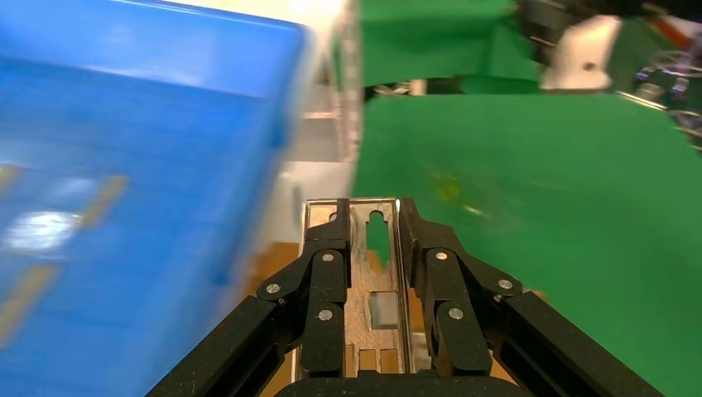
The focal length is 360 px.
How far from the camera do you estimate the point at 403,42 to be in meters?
1.247

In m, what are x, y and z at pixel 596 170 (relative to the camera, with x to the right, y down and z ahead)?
(0.414, -0.055, 0.605)

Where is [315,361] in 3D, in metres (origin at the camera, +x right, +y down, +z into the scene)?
(-0.008, 0.035, 0.079)

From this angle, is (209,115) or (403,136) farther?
(403,136)

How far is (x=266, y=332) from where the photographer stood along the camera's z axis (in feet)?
0.314

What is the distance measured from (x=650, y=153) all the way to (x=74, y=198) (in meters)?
0.807

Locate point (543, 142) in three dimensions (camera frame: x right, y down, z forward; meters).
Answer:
(0.355, -0.112, 0.665)

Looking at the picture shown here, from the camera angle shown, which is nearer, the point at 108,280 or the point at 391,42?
the point at 108,280

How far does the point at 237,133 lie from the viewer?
0.948 ft

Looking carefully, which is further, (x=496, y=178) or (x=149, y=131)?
(x=496, y=178)

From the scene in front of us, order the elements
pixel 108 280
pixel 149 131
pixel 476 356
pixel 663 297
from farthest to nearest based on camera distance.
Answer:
pixel 663 297
pixel 149 131
pixel 108 280
pixel 476 356

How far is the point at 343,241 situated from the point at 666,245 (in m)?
0.585

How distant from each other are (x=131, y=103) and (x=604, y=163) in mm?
696

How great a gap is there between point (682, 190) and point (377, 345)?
26.24 inches

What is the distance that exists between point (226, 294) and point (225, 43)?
0.214 meters

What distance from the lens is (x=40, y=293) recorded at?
0.651ft

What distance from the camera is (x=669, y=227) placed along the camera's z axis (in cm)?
52.1

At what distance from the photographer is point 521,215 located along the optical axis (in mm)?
558

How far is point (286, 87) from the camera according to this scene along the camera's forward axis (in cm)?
25.6

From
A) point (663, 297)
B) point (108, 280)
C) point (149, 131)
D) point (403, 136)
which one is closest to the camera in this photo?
point (108, 280)

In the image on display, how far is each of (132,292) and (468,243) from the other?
444 millimetres

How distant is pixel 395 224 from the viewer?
0.544 feet

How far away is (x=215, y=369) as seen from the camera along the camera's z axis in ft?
0.255
